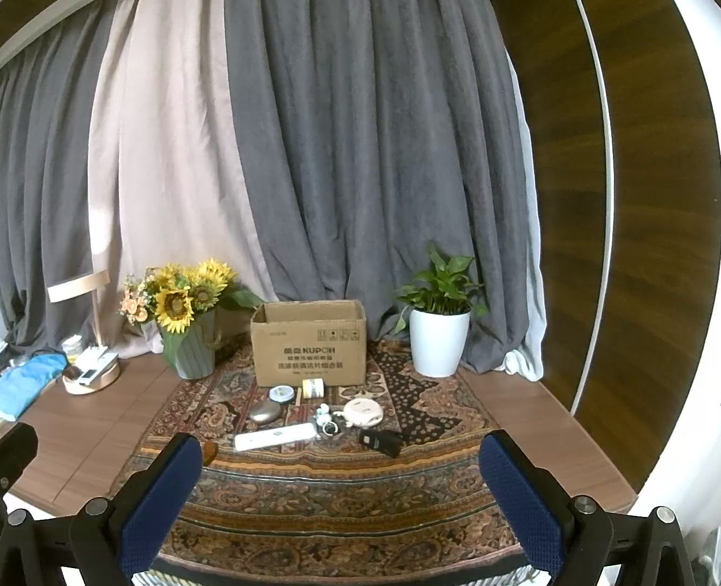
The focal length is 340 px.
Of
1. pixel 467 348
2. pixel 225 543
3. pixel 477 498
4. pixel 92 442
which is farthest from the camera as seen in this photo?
pixel 467 348

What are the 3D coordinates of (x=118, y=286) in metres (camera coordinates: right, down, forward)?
(-0.710, -0.043, 0.805)

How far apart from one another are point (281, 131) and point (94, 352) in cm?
75.4

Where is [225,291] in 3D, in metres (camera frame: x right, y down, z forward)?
(-0.324, -0.009, 0.766)

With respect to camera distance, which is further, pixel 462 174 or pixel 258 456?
pixel 462 174

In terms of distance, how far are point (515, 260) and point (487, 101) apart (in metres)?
0.356

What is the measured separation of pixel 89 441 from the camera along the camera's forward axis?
43.5cm

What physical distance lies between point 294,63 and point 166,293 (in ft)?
1.949

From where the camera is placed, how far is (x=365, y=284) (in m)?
0.794

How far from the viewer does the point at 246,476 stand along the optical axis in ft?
1.365

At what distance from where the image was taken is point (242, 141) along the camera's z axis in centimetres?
74.4

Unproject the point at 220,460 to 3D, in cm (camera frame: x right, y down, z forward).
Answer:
(-21.9, 25.8, 44.2)

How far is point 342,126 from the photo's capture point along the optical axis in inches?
28.55

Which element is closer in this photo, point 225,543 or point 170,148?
point 225,543

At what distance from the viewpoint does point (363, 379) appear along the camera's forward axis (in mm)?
679

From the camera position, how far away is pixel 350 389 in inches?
26.47

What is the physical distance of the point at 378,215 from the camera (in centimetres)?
74.6

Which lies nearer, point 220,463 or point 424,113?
point 220,463

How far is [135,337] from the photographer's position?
83.9 cm

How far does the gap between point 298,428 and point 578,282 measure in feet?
1.953

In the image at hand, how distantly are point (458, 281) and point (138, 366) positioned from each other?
844 millimetres

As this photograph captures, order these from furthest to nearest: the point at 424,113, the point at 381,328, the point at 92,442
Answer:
the point at 381,328, the point at 424,113, the point at 92,442

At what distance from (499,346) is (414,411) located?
0.269m
